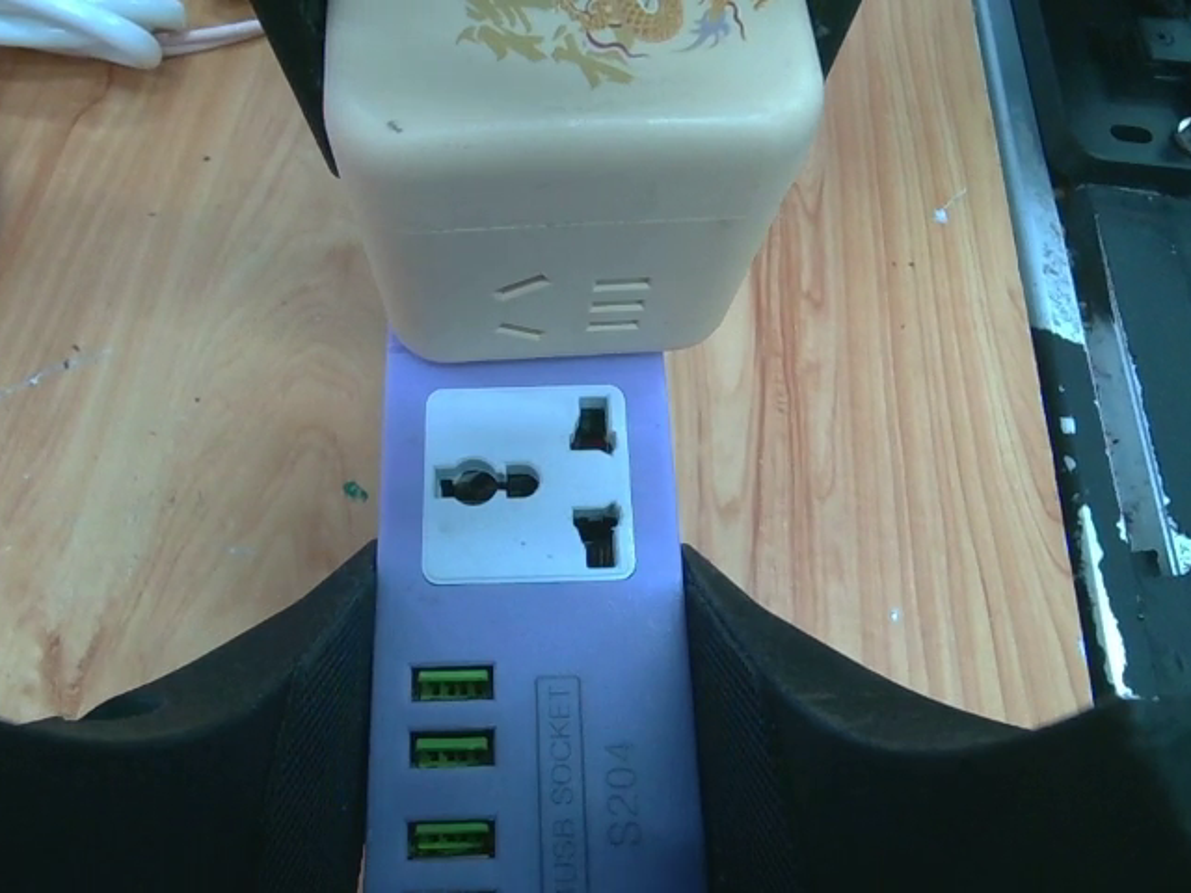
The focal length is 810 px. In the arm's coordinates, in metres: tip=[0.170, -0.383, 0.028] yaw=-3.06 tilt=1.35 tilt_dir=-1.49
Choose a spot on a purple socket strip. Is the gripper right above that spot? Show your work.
Purple socket strip: at (574, 819)
Where the gripper would land: (537, 554)
Gap right in the picture ≈ 0.006 m
Gap up in the picture ≈ -0.046 m
Picture right, in the arm's axes = (cos(yaw), sin(yaw)) = (cos(-3.06), sin(-3.06)) = (-0.997, -0.082)
Picture up, in the arm's axes = (-sin(yaw), cos(yaw)) = (0.082, -0.997)
Move = gap right × picture right + gap up × picture up = 0.006 × (-0.997, -0.082) + (-0.046) × (0.082, -0.997) = (-0.010, 0.045) m
New position = tip + move = (0.170, -0.383) + (-0.010, 0.045) = (0.160, -0.338) m
Distance to move = √((-0.010)² + 0.045²) = 0.046 m
Lined up (within 0.02 m)? 0.046 ≥ 0.02, so no
